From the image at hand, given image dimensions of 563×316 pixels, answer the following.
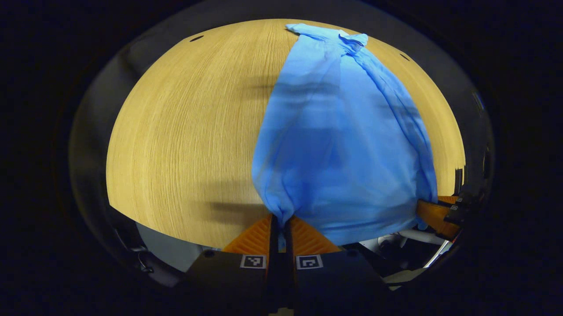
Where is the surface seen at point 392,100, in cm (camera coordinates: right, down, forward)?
(18.8, -11.8, 16.0)

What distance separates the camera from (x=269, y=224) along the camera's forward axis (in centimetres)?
11.8

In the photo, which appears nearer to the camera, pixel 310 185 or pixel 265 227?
pixel 265 227

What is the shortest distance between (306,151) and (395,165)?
5.14 inches

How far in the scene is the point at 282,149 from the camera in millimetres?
151

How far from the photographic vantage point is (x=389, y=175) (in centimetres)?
14.5

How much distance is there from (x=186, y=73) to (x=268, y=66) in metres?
0.172

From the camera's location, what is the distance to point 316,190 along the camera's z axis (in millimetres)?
142

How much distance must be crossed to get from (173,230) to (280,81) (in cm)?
29.6

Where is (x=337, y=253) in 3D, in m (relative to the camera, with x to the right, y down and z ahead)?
(0.034, 0.064, 0.063)

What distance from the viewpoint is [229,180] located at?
0.497 ft

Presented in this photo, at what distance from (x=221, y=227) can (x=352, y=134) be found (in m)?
0.207

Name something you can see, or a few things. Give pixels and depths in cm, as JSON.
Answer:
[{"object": "blue shirt", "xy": [339, 145], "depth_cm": 15.3}, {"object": "wooden table", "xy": [184, 145], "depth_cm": 15.7}]

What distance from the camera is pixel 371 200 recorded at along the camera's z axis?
0.457ft

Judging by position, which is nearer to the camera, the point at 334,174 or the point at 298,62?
the point at 334,174

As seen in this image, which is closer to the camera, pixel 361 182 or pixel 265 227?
pixel 265 227

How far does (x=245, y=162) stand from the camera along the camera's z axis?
0.506 feet

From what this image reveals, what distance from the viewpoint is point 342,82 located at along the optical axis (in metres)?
0.169
